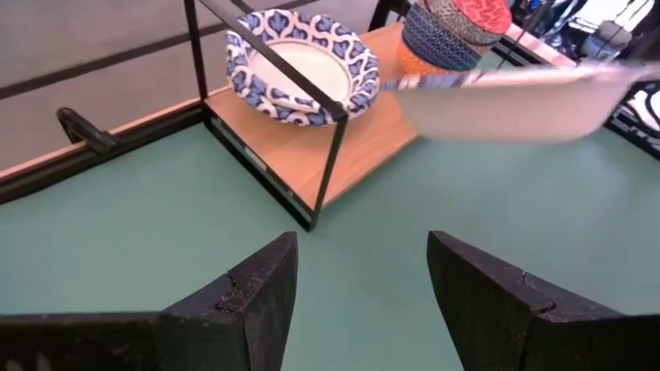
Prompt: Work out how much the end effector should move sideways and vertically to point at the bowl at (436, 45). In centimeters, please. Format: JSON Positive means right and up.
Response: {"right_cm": 12.3, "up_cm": 8.2}

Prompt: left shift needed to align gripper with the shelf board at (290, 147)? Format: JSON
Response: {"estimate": true}

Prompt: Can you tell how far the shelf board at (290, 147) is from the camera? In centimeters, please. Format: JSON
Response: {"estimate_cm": 39.1}

